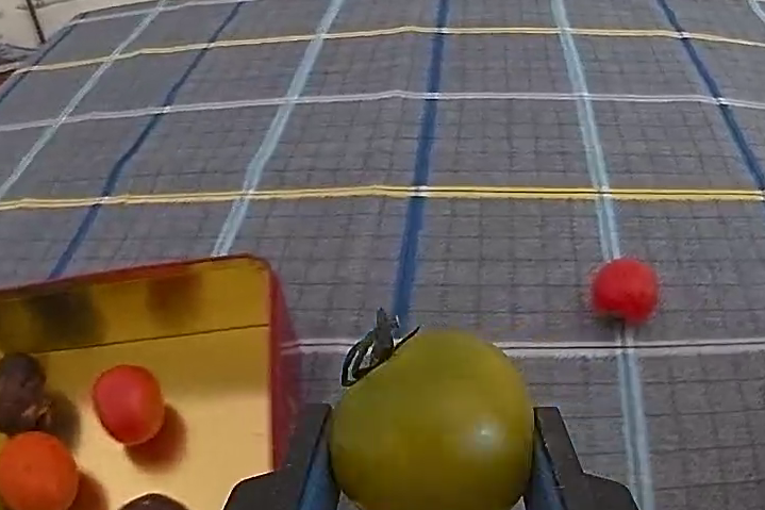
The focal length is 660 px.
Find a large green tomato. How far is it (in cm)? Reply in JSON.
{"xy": [433, 432], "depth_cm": 10.0}
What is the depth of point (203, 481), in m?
0.25
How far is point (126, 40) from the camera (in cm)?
58.0
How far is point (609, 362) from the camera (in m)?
0.28
